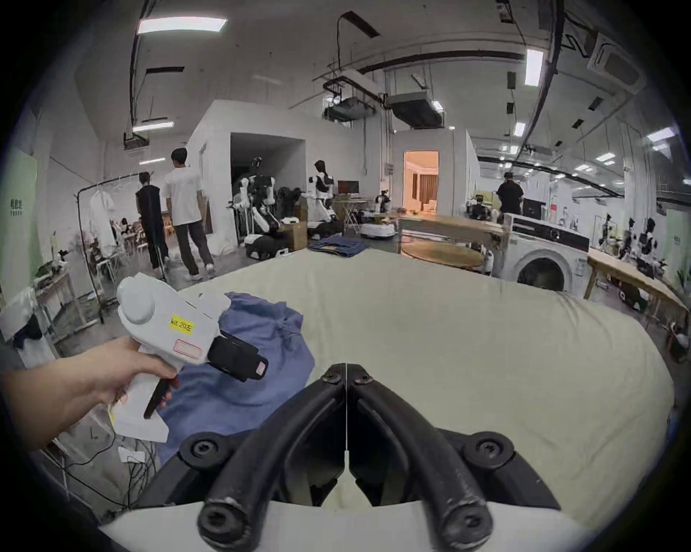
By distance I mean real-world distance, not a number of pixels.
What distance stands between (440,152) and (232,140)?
17.939 ft

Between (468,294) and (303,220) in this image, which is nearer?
(468,294)

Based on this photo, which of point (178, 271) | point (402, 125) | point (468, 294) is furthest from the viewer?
point (402, 125)

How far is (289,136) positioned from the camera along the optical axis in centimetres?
390.2

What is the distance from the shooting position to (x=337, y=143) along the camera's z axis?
4971 millimetres

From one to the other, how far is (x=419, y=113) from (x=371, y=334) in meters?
5.74

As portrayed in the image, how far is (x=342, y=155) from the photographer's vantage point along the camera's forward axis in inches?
204.89

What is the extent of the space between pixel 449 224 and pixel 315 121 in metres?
4.94

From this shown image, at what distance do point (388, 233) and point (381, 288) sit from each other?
3.38m

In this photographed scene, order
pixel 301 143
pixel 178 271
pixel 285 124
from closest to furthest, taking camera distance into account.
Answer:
1. pixel 178 271
2. pixel 285 124
3. pixel 301 143

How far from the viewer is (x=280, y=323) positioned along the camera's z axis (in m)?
0.46

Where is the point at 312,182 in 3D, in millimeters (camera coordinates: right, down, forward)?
(-610, -1723, 3474)

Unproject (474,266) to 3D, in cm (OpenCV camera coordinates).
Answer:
(96.2, -6.9, 132.8)

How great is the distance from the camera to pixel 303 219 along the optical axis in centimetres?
487.2

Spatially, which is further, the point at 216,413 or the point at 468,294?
the point at 468,294

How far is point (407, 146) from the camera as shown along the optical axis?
17.592 ft

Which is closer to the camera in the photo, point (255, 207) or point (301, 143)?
point (255, 207)

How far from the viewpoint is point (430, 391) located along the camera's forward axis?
294 mm

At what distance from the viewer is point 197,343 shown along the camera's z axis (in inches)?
7.72

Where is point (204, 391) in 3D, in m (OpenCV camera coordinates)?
(-0.253, 0.207, 0.271)

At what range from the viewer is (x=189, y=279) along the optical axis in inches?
90.79

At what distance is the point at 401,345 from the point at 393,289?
0.910 ft

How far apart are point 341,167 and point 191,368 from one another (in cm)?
593.3
